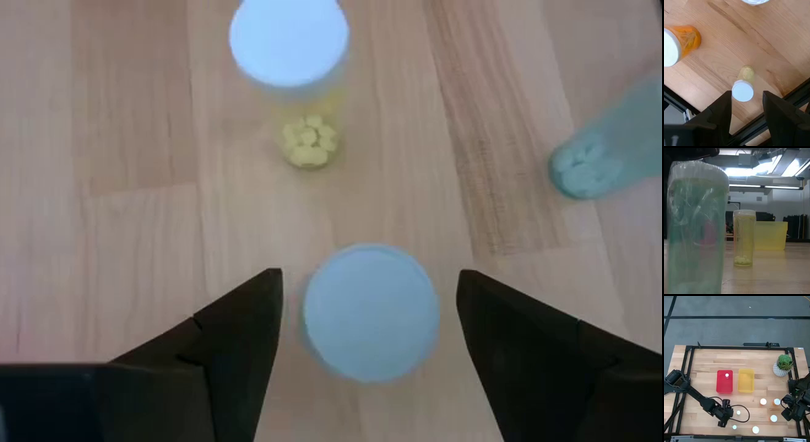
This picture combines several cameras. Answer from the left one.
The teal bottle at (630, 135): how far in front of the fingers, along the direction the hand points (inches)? 0.5 in
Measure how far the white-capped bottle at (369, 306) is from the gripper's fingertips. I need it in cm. 3.5 cm
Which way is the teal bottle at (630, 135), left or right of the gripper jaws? right
